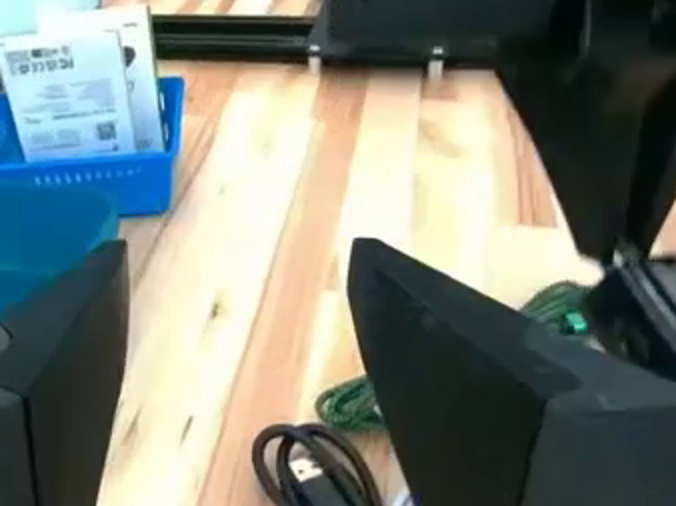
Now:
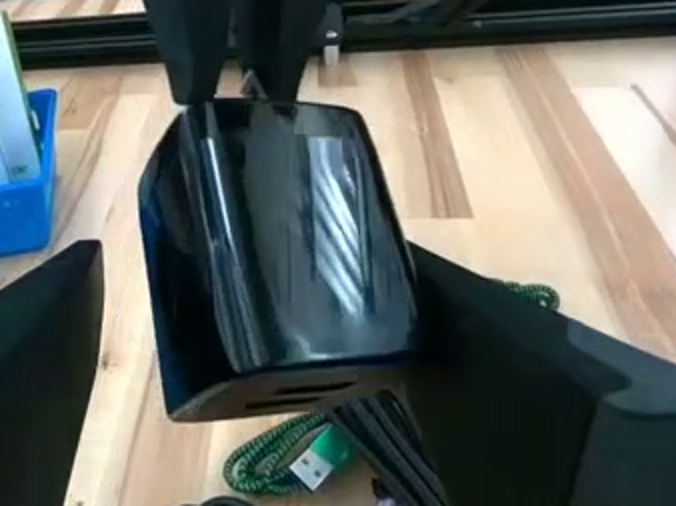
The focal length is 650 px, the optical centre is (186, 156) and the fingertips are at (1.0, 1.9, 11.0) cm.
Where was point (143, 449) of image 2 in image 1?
[245, 381]
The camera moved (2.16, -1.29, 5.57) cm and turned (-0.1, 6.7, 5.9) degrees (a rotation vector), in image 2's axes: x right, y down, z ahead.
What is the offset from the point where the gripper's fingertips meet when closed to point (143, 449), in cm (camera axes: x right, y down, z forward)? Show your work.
Match in image 1: (245, 381)
Lens distortion: small
Without the rotation = (245, 381) rotated by (0.1, -6.7, -5.9) degrees = (192, 375)
Parallax in y = 375 − 449 = -74 px
Pixels from centre = 375 − 156 = 219 px
Depth = (focal length × move down − pixels from centre × move ahead) / parallax = (650 × (-1.29) − 219 × 5.57) / (-74) = (-838.5 − 1219.83) / (-74) = -2058.33 / (-74) = 27.8 cm
Right of the camera = (x − centre x) × depth / focal length = (143 − 186) × 27.8 / 650 = -1.8 cm
Down from the camera = (y − centre y) × depth / focal length = (449 − 156) × 27.8 / 650 = 12.5 cm
From the fingertips = (right, down, depth) − fingertips = (-1.8, 12.5, 27.8) − (1.0, 1.9, 11.0) = (-2.8, 10.6, 16.8) cm
Is that point where the fingertips would close? no
